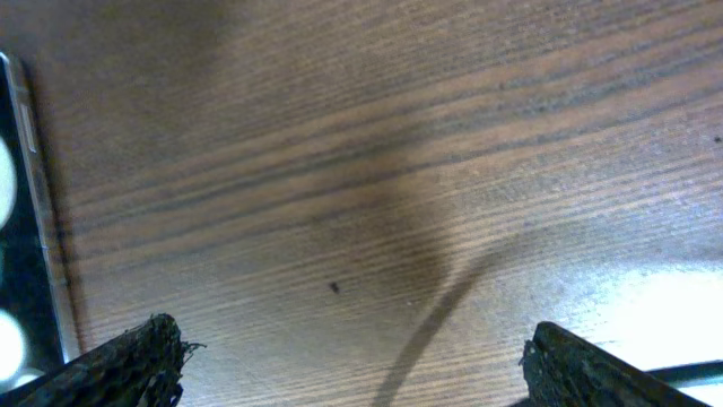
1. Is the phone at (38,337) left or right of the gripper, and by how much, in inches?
5.6 inches to the left
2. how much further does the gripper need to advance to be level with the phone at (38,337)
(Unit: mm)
~49 millimeters
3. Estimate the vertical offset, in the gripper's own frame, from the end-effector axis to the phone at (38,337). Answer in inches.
2.0 inches down
